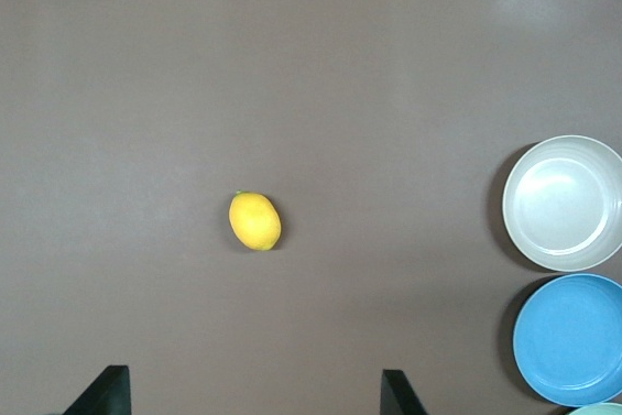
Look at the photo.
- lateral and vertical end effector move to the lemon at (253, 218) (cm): left 2.9, then up 4.1
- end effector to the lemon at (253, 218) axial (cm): 40.9
